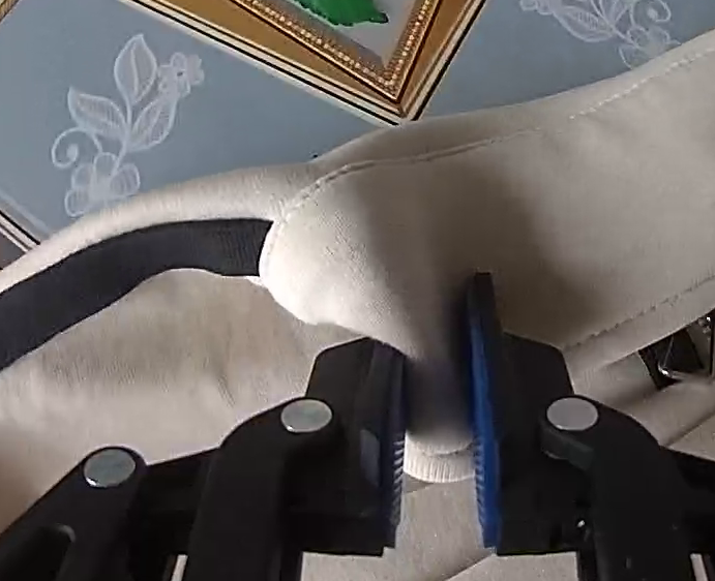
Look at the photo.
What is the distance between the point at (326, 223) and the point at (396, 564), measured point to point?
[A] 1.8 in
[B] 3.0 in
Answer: [B] 3.0 in
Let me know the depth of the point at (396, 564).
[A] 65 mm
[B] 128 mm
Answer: [B] 128 mm
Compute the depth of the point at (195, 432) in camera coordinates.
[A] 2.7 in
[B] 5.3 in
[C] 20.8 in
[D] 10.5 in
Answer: [B] 5.3 in
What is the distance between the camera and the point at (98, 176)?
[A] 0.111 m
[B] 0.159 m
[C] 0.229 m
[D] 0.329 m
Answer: [B] 0.159 m
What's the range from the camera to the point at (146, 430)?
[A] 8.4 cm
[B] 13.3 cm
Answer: [B] 13.3 cm
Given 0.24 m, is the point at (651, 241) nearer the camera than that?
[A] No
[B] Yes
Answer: [B] Yes
